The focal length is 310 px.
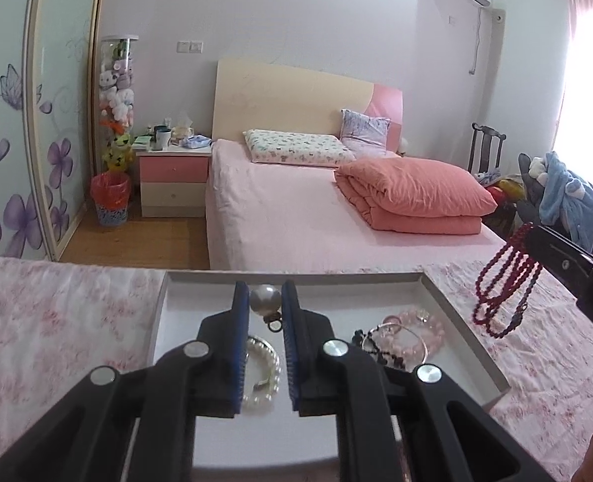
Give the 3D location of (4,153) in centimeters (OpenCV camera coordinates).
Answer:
(-114.2, -31.9, 75.5)

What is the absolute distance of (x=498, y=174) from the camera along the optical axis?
2.158m

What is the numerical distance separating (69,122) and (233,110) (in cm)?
109.8

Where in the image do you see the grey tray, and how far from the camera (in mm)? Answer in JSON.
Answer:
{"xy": [463, 329], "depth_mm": 312}

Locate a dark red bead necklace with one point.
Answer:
[503,289]

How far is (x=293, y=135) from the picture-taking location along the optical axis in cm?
197.6

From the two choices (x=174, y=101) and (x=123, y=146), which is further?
(x=174, y=101)

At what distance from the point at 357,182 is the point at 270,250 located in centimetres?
68.3

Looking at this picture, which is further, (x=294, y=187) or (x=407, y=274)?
(x=294, y=187)

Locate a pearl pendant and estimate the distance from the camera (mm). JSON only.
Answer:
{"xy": [265, 298], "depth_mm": 125}

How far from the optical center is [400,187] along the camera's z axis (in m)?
1.190

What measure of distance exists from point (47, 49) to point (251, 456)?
1695 mm

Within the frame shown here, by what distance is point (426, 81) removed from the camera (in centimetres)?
228.9

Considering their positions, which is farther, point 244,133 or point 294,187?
point 244,133

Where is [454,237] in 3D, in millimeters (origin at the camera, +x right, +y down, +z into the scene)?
(754, -2, 1327)

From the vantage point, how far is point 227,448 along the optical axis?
0.626 feet

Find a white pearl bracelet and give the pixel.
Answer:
(266, 377)

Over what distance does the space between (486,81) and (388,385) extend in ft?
11.574

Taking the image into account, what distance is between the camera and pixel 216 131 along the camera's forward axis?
76.97 inches

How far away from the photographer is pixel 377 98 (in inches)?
85.66

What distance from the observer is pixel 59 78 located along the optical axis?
3.539 feet
